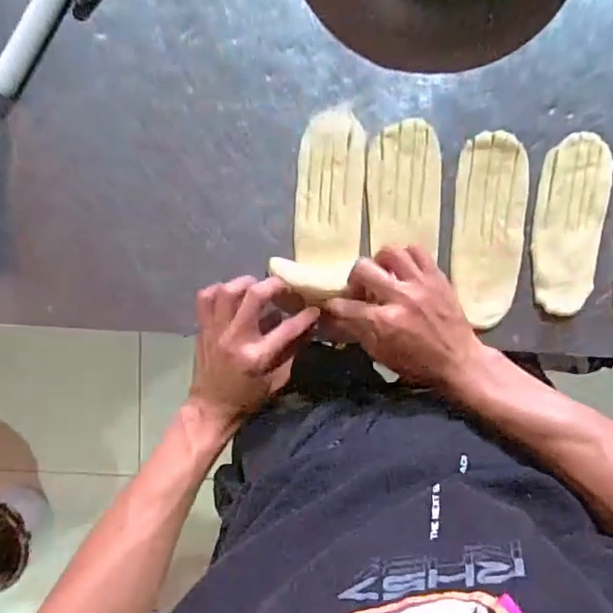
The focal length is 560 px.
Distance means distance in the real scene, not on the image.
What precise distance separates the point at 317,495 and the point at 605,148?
0.40m

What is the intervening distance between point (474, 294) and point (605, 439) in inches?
6.77

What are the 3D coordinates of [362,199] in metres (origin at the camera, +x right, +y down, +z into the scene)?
(0.051, -0.096, 0.513)

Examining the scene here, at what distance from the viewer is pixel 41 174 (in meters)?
0.53

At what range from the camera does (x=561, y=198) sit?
0.51m

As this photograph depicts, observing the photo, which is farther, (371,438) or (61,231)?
(61,231)

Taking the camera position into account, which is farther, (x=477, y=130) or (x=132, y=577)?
(x=477, y=130)

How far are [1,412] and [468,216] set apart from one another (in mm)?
1399

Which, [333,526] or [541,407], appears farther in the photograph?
[541,407]

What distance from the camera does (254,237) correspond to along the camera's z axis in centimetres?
52.5

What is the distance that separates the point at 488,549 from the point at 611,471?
0.515 ft

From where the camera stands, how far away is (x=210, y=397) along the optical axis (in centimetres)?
47.3

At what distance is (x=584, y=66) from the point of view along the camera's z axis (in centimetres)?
51.3

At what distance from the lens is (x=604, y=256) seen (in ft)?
1.67

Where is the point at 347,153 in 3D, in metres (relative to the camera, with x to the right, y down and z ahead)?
(0.037, -0.137, 0.511)

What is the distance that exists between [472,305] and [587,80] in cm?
22.5

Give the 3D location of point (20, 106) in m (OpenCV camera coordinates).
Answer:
(-0.263, -0.183, 0.528)

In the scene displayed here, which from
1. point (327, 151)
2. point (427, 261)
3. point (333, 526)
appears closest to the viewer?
point (333, 526)

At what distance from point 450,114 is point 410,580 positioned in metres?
0.41

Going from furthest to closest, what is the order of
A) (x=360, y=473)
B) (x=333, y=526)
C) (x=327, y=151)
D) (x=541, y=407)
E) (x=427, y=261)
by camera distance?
(x=327, y=151) → (x=427, y=261) → (x=541, y=407) → (x=360, y=473) → (x=333, y=526)

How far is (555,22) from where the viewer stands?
51.6 cm

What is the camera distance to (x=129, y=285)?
1.736 ft

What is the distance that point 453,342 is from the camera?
45.0 centimetres
